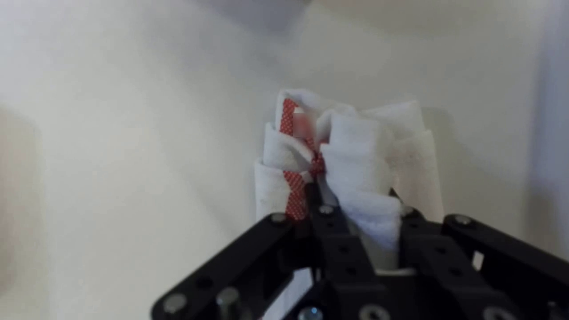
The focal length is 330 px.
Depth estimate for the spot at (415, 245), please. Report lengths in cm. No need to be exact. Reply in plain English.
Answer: It's 10cm away.
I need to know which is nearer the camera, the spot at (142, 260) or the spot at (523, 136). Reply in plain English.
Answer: The spot at (523, 136) is closer.
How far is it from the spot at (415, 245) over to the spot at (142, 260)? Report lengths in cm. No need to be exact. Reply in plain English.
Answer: That's roughly 17cm.
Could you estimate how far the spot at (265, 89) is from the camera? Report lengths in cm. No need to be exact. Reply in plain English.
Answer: Depth: 18cm.
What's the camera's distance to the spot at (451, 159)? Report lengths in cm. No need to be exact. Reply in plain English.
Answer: Somewhere near 18cm.
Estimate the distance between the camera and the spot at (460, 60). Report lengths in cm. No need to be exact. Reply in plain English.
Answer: Depth: 17cm.
